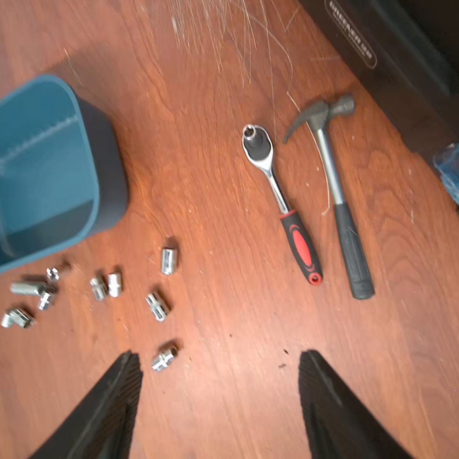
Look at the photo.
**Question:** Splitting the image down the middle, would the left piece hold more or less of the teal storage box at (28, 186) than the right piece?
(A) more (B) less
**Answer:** (A)

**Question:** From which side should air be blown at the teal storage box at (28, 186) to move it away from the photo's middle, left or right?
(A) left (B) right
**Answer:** (B)

